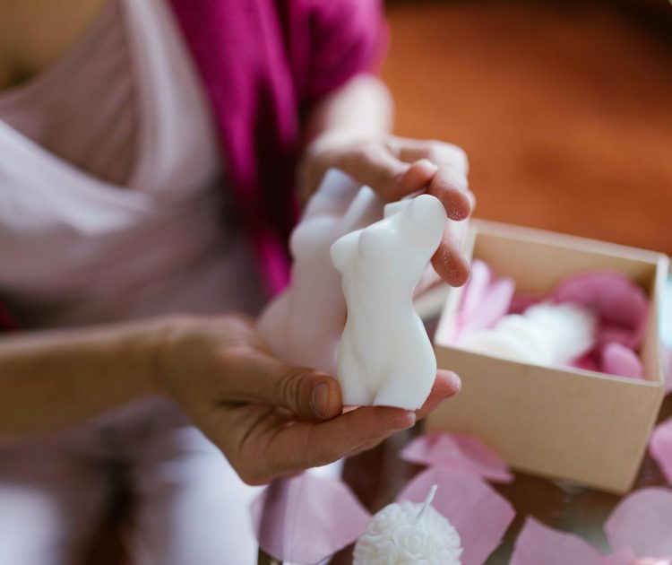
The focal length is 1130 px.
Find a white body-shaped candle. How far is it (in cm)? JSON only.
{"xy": [387, 306], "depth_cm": 50.1}
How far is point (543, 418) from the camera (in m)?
0.614
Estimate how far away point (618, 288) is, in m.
0.676
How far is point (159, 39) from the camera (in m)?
0.745
